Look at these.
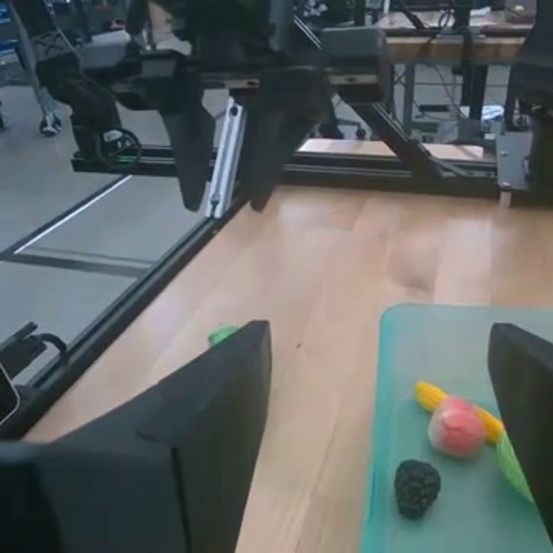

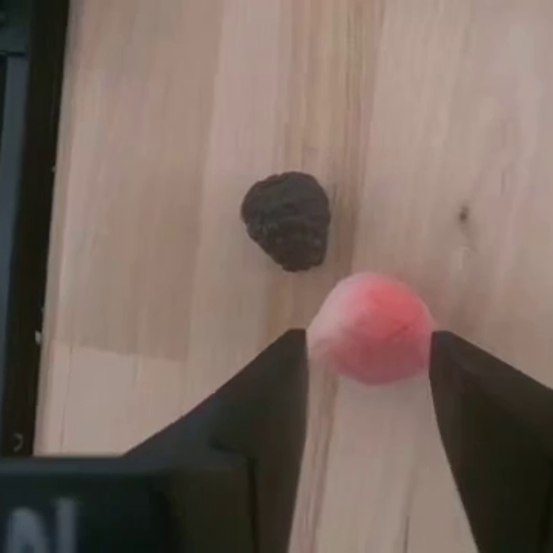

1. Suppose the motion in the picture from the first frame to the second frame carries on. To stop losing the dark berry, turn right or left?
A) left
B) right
A) left
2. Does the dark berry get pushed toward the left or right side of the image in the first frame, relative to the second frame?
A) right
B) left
A) right
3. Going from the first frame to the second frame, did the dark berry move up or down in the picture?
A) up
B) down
A) up
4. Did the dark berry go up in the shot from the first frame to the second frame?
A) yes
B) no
A) yes
